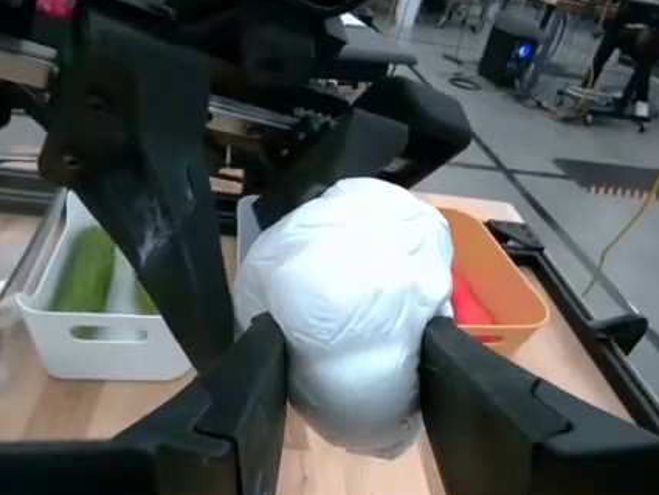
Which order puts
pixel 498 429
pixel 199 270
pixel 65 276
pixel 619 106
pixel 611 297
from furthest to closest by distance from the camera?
pixel 619 106 > pixel 611 297 > pixel 65 276 > pixel 199 270 > pixel 498 429

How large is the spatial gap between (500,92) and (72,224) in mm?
5240

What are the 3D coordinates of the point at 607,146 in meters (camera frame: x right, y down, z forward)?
(2.286, -0.832, 4.248)

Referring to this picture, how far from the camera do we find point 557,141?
4.11m

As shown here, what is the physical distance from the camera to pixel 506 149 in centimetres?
379.2

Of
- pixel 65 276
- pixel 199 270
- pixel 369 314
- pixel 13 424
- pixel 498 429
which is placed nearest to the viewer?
pixel 498 429

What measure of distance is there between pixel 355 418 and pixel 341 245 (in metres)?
0.03

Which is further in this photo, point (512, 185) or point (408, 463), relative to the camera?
point (512, 185)

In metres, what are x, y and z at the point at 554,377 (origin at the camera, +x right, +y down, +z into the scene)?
(0.227, 0.132, 0.518)

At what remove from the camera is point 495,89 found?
203.90 inches

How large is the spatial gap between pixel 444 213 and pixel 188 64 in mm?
528

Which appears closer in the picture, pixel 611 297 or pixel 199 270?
pixel 199 270

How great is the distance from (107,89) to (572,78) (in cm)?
566.3

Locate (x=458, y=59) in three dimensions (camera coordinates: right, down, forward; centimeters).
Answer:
(143.7, -210.8, 571.9)

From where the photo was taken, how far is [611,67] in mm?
5138

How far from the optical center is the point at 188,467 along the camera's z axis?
0.04 meters

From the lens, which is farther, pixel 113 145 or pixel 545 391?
pixel 113 145

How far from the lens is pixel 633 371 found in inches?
20.63

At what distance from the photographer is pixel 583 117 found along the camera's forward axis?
185.71 inches

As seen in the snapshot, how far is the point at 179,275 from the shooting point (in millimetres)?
119

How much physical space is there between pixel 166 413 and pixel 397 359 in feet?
0.15

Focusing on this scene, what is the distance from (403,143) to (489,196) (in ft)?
9.96

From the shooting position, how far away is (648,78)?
4.54 m
